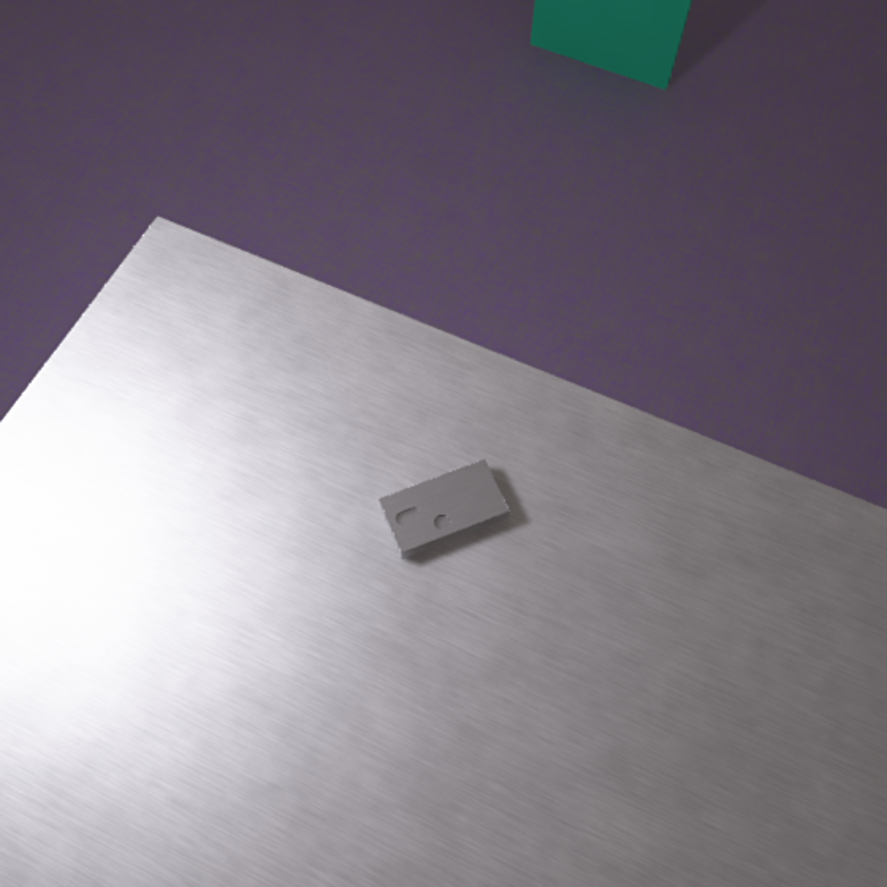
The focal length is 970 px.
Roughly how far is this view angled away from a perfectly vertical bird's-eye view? 26 deg
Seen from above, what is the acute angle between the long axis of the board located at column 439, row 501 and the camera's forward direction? 66 deg
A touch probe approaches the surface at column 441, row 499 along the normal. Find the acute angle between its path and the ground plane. 90 deg
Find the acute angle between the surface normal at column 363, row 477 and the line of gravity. 0 deg
